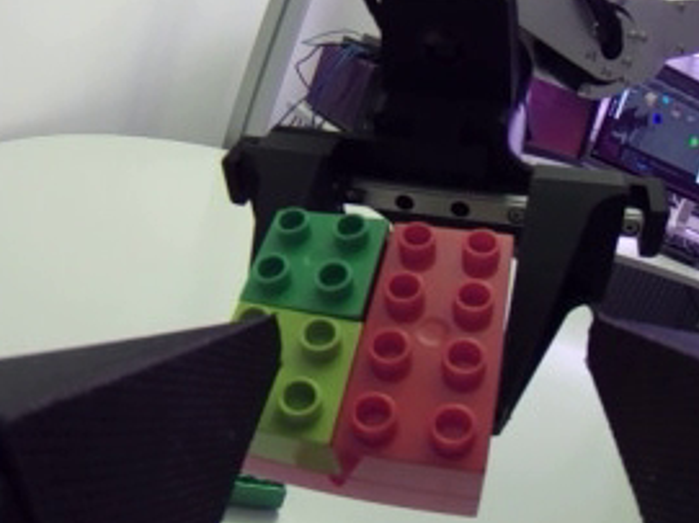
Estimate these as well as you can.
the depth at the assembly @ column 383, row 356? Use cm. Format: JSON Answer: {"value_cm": 12.6}
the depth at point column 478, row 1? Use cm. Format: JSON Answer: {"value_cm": 16.6}
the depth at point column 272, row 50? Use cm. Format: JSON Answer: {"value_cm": 97.8}
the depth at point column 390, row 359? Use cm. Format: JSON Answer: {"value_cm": 12.0}
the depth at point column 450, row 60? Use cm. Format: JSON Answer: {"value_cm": 18.5}
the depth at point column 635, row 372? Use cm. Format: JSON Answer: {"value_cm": 8.9}
